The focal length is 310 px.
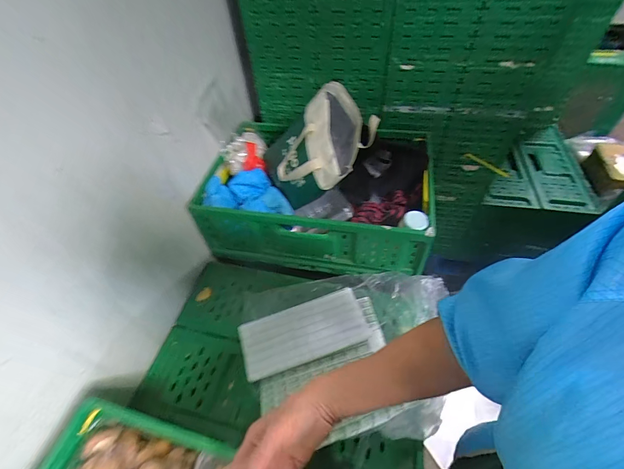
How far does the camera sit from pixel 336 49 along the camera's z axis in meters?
0.87

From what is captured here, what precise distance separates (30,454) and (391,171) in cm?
91.6

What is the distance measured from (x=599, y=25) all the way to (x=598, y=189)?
68.2cm

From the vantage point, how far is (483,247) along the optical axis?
1.28m

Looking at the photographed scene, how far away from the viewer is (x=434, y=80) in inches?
34.54

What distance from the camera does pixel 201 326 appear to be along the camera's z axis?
744 mm

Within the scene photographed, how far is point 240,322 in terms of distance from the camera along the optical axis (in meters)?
0.75

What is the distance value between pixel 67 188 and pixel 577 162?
5.663ft

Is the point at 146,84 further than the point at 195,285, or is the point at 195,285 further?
the point at 195,285

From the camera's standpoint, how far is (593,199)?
1113 mm

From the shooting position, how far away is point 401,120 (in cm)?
94.3

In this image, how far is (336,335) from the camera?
689mm

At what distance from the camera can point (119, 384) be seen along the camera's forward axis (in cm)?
61.0

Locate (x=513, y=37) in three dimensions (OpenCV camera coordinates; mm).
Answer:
(547, -533, 833)

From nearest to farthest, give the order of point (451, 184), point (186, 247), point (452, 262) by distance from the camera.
point (186, 247) → point (451, 184) → point (452, 262)

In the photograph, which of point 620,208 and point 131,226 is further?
point 131,226

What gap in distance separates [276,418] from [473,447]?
1.507 ft

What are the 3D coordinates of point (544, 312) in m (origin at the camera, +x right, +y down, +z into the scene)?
(0.183, 0.061, 0.243)

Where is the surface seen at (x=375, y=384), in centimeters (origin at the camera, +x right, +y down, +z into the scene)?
(7.2, 17.0, 35.0)

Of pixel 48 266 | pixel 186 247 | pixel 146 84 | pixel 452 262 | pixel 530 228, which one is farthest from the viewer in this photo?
pixel 452 262

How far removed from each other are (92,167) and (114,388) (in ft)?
1.38

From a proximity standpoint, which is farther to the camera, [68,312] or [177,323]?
[177,323]

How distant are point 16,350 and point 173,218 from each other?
0.37 metres
